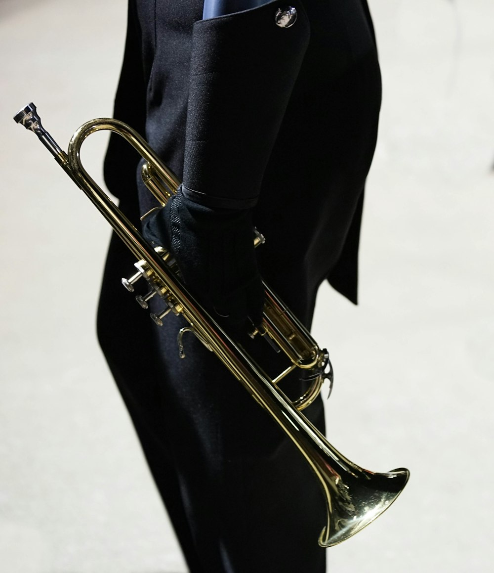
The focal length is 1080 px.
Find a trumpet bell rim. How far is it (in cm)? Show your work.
Pixel: (364, 507)
Opposite edges: (319, 544), (407, 469)
Size in pixels = √((407 - 319)² + (544 - 469)²) = 116 px
Actual size ≈ 12.3 cm
Depth = focal length × actual size / size in pixels = 1080 × 12.3 / 116 = 114.5 cm
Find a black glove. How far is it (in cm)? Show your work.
Pixel: (212, 258)
Opposite edges: (171, 198), (259, 323)
Size in pixels = √((259 - 171)² + (323 - 198)²) = 153 px
Actual size ≈ 15.1 cm
Depth = focal length × actual size / size in pixels = 1080 × 15.1 / 153 = 106.6 cm
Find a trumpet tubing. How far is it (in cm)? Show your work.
Pixel: (278, 327)
Opposite edges: (31, 104), (378, 512)
Size in pixels = √((378 - 31)² + (512 - 104)²) = 536 px
Actual size ≈ 57.2 cm
Depth = focal length × actual size / size in pixels = 1080 × 57.2 / 536 = 115.3 cm
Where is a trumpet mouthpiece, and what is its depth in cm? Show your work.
Pixel: (36, 127)
Opposite edges: (21, 109), (58, 154)
Size in pixels = √((58 - 21)² + (154 - 109)²) = 58 px
Actual size ≈ 6.0 cm
Depth = focal length × actual size / size in pixels = 1080 × 6.0 / 58 = 111.7 cm
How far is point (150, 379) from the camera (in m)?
1.324
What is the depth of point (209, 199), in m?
1.035
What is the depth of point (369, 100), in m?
1.122
